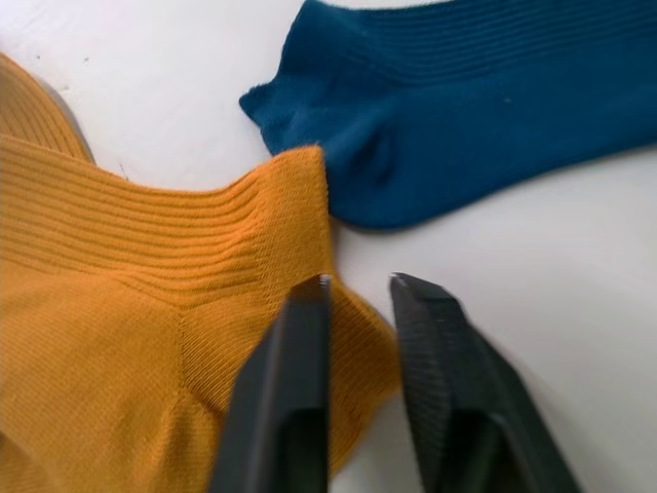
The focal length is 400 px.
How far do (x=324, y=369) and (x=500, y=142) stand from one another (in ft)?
0.282

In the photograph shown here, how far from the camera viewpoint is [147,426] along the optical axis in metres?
0.097

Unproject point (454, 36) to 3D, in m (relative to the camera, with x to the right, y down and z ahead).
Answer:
(0.043, -0.071, 0.132)

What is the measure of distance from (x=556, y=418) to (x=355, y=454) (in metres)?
0.046

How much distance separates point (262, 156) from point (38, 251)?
0.262 ft

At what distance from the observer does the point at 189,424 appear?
9.8 cm

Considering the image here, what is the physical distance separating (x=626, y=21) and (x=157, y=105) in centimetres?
16.1

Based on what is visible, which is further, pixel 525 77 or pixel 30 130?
pixel 30 130

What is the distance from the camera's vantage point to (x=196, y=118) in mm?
146

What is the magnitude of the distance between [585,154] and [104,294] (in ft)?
0.468

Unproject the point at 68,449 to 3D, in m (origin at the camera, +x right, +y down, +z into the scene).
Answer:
(-0.061, 0.047, 0.095)

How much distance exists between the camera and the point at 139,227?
5.10 inches

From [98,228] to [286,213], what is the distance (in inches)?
2.70

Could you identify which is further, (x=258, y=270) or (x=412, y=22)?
(x=412, y=22)

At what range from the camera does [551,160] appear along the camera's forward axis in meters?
0.111

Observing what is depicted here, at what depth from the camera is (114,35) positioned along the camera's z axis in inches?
6.97

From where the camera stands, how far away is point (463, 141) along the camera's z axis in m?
0.115

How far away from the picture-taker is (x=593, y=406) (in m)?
0.090

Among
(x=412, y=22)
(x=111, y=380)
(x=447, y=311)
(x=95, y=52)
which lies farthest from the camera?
(x=95, y=52)

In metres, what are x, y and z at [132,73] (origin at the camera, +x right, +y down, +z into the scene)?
(-0.080, -0.073, 0.164)

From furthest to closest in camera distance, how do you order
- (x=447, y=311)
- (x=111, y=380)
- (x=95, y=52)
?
1. (x=95, y=52)
2. (x=111, y=380)
3. (x=447, y=311)

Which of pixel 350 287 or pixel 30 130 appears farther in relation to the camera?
pixel 30 130

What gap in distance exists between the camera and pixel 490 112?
0.385 feet
